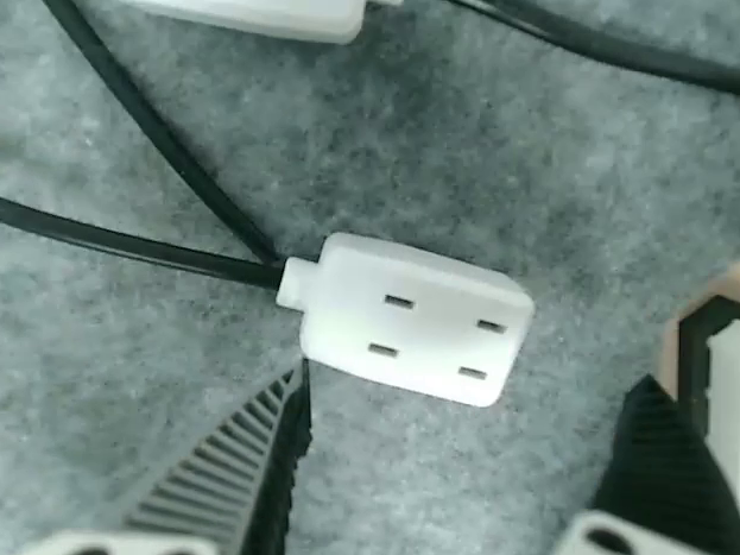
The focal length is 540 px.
The z-distance from the camera to pixel (35, 73) is 119 mm.
Pixel (487, 471) appears at a camera distance of 156 mm.
In camera coordinates, pixel (106, 244) has a depth of 118 mm.
The distance from the camera to pixel (253, 405) is 100 mm.
The distance between the lens and pixel (239, 67) is 121 mm.
The vector from pixel (35, 73) to pixel (106, 244) has a length of 41 mm.
In this image, the depth of pixel (44, 443) is roughly 145 mm.
The distance from the camera to pixel (541, 187) is 133 mm.
